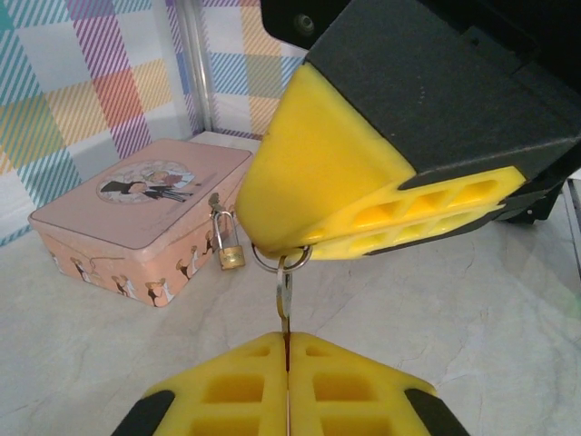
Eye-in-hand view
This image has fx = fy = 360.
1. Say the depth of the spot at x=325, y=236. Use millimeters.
Approximately 79 mm.
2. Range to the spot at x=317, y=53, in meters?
Close to 0.073 m.
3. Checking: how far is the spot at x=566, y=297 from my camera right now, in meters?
It's 0.386 m away.
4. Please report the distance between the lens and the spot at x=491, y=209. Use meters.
Around 0.093 m.
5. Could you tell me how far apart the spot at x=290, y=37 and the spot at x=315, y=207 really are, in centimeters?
~10.3 cm
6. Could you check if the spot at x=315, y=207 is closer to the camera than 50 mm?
Nope
